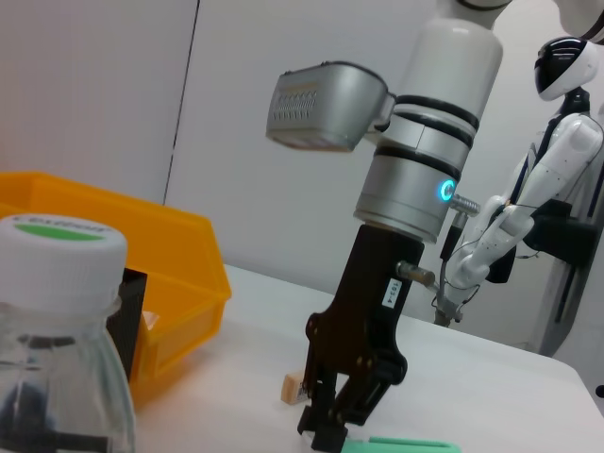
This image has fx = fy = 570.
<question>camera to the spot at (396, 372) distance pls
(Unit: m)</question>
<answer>Roughly 0.355 m.</answer>
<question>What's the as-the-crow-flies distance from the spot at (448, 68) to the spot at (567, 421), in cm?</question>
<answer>approx 37.3 cm</answer>
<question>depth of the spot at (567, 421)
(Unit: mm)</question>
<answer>About 546 mm from the camera.</answer>
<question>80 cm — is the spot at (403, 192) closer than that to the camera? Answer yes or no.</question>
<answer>Yes.</answer>
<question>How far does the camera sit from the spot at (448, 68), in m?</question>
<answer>Estimated at 0.362 m.</answer>
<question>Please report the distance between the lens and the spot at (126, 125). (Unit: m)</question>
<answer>Maybe 0.716 m.</answer>
